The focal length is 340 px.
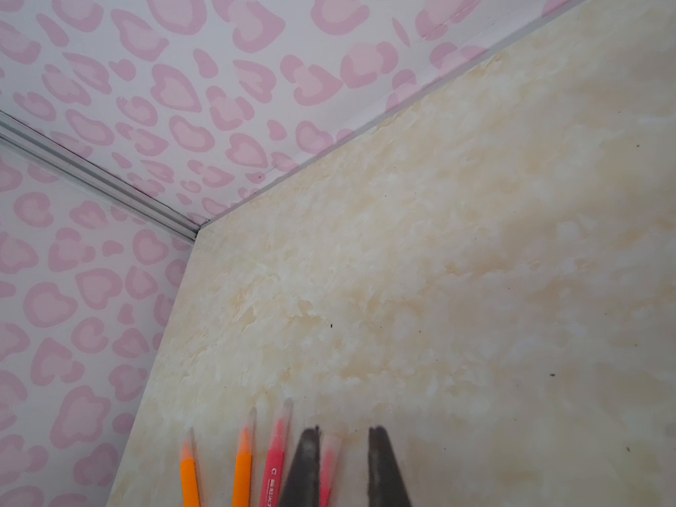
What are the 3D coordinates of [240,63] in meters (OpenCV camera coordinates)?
(-0.128, -0.233, 0.454)

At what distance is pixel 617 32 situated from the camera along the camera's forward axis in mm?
278

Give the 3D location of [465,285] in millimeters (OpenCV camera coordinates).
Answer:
(103, 24, 276)

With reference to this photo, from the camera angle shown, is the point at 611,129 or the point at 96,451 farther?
the point at 96,451

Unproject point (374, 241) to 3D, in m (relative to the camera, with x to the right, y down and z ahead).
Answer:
(0.039, -0.012, 0.367)

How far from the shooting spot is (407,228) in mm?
343

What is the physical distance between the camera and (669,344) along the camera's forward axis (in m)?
0.183

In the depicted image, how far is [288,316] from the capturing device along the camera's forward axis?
414mm

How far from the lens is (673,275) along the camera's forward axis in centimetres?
19.3

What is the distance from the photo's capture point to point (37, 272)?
591mm

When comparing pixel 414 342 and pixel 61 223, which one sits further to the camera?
pixel 61 223

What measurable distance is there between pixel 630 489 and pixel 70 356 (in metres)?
0.747

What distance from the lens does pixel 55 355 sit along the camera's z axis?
23.03 inches

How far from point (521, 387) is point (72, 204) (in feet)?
2.523

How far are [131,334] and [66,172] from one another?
30.7 centimetres

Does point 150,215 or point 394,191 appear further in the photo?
point 150,215

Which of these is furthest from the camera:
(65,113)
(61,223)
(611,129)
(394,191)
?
(61,223)

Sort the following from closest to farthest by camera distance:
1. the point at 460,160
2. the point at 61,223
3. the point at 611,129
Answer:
the point at 611,129
the point at 460,160
the point at 61,223

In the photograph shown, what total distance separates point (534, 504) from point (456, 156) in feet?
0.869

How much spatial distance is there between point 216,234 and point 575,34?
588mm

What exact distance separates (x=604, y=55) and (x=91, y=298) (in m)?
0.798

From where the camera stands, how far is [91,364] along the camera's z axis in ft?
2.030

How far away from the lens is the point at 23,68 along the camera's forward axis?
19.81 inches
